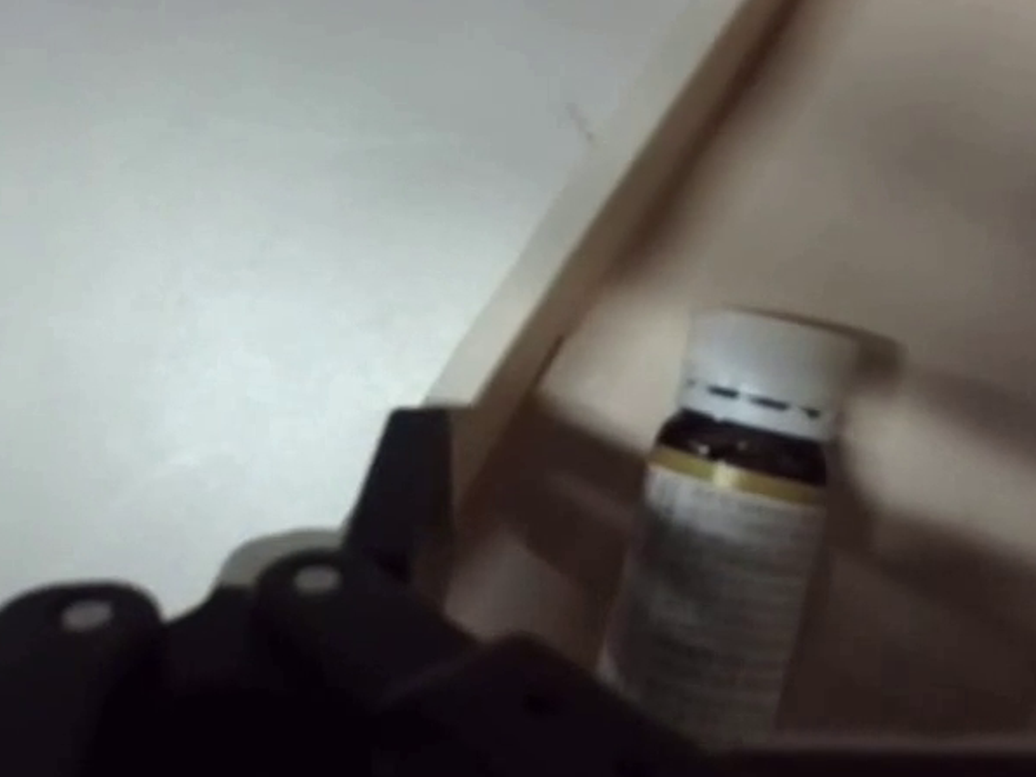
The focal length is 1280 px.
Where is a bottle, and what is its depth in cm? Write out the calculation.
Location: (729, 544)
Edge pixels: (642, 508), (821, 550)
Size in the image = sqrt((821 - 642)^2 + (550 - 508)^2) = 184 px
Physical size: about 2.4 cm
Distance = focal length * physical size / size in the image = 1280 * 2.4 / 184 = 16.7 cm
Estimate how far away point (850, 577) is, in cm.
17.7
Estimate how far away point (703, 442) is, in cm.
16.7
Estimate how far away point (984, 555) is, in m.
0.174
